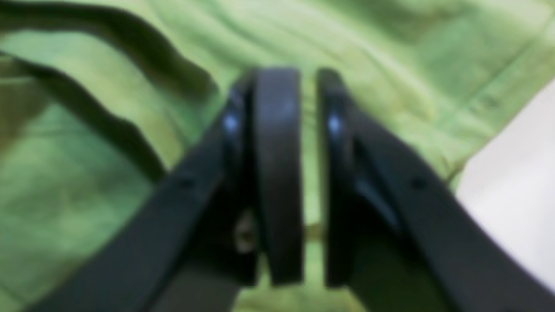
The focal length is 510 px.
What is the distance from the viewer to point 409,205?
7.6 centimetres

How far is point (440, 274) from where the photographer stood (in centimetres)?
6.3

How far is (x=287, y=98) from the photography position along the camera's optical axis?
95 mm

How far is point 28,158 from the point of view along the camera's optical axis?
16.6cm

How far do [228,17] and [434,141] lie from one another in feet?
0.28

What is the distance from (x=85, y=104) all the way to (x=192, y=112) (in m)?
0.03

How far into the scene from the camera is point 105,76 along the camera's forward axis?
16.4 centimetres

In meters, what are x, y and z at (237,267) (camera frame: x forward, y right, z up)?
(0.099, -0.008, -0.021)

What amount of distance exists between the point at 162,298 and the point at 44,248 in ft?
0.37

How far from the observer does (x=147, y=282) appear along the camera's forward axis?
0.07m

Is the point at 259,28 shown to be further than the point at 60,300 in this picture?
Yes

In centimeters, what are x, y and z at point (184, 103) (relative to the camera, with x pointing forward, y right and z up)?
(17.4, -3.1, 1.8)

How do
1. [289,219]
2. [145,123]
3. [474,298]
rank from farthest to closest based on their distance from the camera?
[145,123] → [289,219] → [474,298]

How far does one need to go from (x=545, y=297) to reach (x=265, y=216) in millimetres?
49

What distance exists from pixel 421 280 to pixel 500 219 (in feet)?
0.47

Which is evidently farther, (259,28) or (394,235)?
(259,28)

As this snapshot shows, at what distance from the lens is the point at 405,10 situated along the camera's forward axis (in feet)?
0.59

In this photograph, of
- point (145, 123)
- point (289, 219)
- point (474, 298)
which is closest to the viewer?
point (474, 298)

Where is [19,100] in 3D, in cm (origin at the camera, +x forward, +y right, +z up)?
(16.4, -8.0, 1.8)

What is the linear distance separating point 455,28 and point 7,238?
0.16 m

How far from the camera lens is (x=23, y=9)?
165 millimetres

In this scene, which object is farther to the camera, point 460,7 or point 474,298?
point 460,7

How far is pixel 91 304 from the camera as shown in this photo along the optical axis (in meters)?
0.06
